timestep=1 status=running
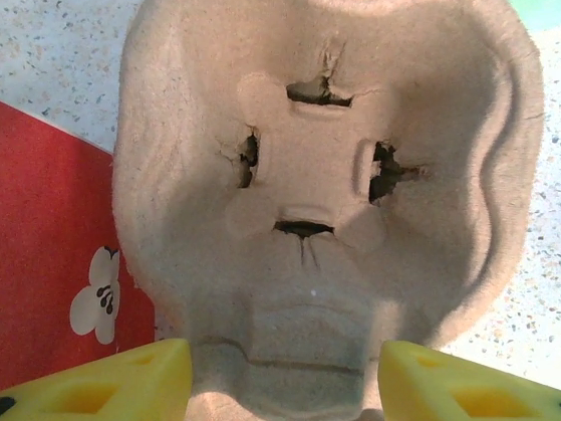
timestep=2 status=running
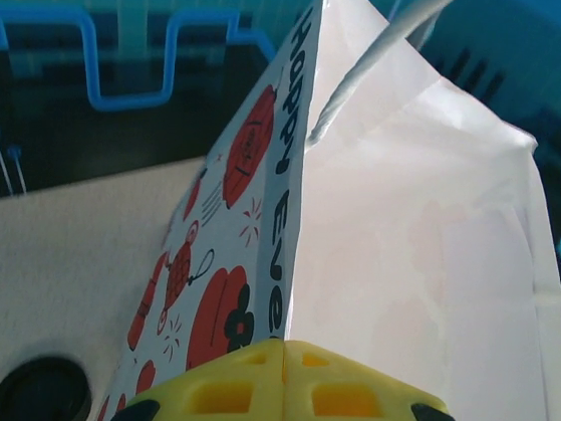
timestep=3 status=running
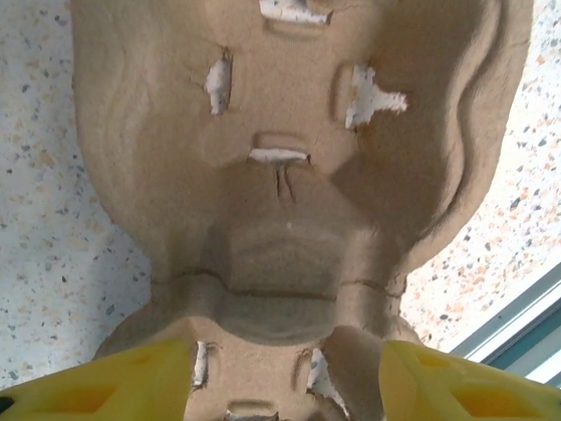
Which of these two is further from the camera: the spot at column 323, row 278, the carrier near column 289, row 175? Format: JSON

{"result": "carrier near column 289, row 175"}

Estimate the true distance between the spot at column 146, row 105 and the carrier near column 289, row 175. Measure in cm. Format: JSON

{"result_cm": 5.1}

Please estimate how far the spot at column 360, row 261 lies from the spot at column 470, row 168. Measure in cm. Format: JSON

{"result_cm": 3.8}

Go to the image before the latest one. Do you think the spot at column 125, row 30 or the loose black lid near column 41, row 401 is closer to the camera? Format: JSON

{"result": "loose black lid near column 41, row 401"}

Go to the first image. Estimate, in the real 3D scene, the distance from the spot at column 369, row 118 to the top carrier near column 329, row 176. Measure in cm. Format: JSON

{"result_cm": 2.3}

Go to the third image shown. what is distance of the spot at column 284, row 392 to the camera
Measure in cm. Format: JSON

{"result_cm": 16.3}

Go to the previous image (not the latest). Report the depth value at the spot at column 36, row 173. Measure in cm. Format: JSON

{"result_cm": 61.7}

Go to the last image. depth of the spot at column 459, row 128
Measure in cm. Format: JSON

{"result_cm": 10.0}

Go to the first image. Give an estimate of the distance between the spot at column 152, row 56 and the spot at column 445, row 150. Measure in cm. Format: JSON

{"result_cm": 8.1}

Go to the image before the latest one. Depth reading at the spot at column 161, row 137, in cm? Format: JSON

{"result_cm": 70.8}

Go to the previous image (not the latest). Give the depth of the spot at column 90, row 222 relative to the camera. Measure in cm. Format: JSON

{"result_cm": 62.7}

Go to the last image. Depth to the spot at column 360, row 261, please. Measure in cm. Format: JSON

{"result_cm": 11.3}

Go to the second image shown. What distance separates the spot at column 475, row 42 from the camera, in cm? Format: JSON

{"result_cm": 77.6}

